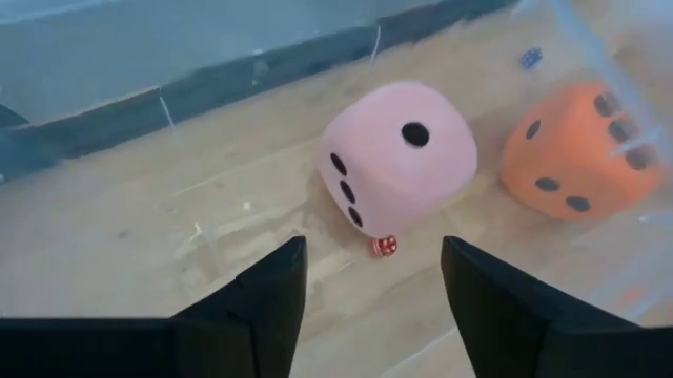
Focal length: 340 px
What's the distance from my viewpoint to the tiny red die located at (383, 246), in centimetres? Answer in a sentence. The range from the camera to the tiny red die located at (383, 246) is 25.5 cm.
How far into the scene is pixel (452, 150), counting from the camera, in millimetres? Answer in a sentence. Looking through the camera, pixel (452, 150) is about 202 mm away.
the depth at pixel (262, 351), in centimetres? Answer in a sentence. Pixel (262, 351) lies at roughly 6.6 cm from the camera.
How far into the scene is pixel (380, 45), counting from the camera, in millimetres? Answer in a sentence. Along the camera's viewing axis, pixel (380, 45) is 320 mm out.
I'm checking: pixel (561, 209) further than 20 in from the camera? no
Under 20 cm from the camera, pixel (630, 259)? no
